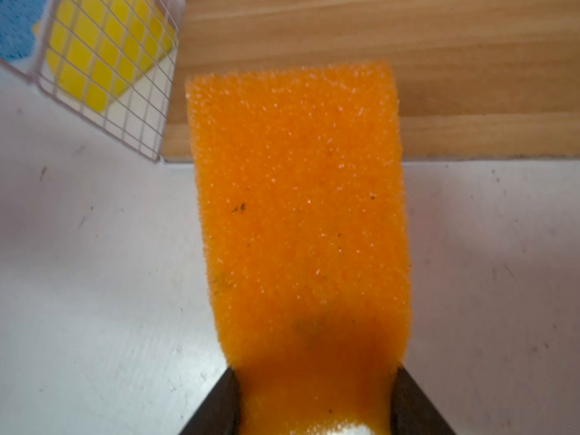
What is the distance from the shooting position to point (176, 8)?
218mm

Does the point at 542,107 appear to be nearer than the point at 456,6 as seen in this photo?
Yes

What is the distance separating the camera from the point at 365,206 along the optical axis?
8.4 cm

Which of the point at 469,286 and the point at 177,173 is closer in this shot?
the point at 469,286

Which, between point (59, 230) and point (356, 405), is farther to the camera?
point (59, 230)

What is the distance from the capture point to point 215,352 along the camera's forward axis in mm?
167

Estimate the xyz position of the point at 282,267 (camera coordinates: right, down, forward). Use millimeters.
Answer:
(-2, 15, 85)

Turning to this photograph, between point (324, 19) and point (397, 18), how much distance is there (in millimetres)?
46

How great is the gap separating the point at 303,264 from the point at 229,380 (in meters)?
0.040

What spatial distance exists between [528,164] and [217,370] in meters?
0.211

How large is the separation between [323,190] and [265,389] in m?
0.060

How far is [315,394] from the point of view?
8.3 centimetres

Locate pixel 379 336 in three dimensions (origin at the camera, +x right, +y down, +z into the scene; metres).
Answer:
(0.028, 0.035, 0.083)

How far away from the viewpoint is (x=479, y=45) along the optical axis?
0.150 m

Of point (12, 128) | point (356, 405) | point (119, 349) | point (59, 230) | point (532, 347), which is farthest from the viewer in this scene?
point (12, 128)

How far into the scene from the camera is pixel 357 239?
3.30 inches

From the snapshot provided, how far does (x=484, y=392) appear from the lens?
5.10 inches

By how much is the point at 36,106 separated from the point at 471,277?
1.125 feet

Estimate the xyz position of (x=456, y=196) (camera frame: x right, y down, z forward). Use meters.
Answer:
(0.096, -0.011, 0.150)

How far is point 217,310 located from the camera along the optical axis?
0.286ft

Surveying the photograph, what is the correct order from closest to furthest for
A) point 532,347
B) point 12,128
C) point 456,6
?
point 532,347, point 456,6, point 12,128

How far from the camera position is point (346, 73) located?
8.6cm

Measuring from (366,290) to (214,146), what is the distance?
64mm
